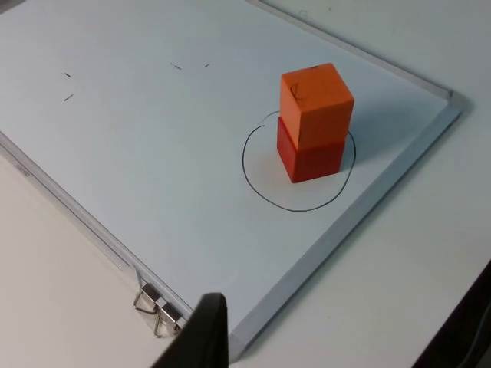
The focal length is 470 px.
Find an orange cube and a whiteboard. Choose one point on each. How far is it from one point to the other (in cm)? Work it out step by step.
Orange cube: pixel (316, 99), depth ≈ 40.5 cm
Whiteboard: pixel (133, 138), depth ≈ 52.4 cm
Difference in the image plane ≈ 18.7 cm
Depth difference = 52.4 − 40.5 = 11.9 cm
Straight-line distance = √(difference in the image plane² + depth difference²) = √(18.7² + 11.9²) = 22.2 cm
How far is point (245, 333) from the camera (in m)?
0.392
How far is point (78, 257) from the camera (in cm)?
44.6
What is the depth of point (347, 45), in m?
0.610
